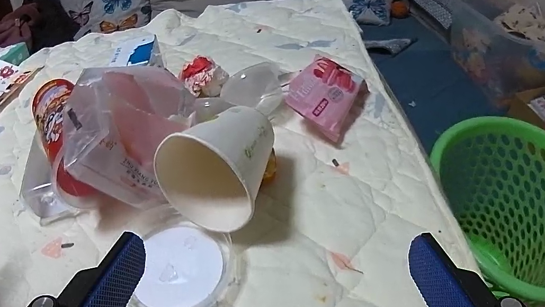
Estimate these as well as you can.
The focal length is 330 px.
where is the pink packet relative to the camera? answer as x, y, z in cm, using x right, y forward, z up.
4.5, 31.8, 5.1
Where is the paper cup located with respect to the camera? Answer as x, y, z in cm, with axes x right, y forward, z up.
-4.8, 22.3, -1.7
